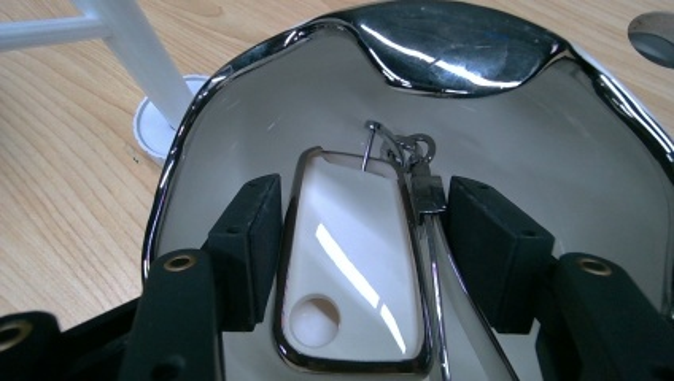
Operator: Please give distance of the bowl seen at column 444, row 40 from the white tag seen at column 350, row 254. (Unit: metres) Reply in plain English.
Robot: Going straight from the bowl seen at column 444, row 40 to the white tag seen at column 350, row 254 covers 0.050 m.
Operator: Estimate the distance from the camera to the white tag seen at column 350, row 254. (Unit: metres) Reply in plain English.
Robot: The distance from the camera to the white tag seen at column 350, row 254 is 0.078 m.
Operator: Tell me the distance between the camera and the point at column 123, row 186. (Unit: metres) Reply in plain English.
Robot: The range from the camera to the point at column 123, row 186 is 0.196 m.
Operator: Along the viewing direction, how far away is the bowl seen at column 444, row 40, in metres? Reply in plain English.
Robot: Judging by eye, the bowl seen at column 444, row 40 is 0.072 m from the camera.
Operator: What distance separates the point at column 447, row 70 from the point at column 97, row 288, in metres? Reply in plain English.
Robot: The point at column 447, row 70 and the point at column 97, row 288 sit about 0.191 m from each other.
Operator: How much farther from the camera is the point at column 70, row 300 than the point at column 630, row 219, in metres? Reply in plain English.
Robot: Along the viewing axis, the point at column 70, row 300 lies beyond the point at column 630, row 219 by 0.087 m.
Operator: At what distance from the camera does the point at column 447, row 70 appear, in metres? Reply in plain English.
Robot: Measured from the camera, the point at column 447, row 70 is 0.071 m away.
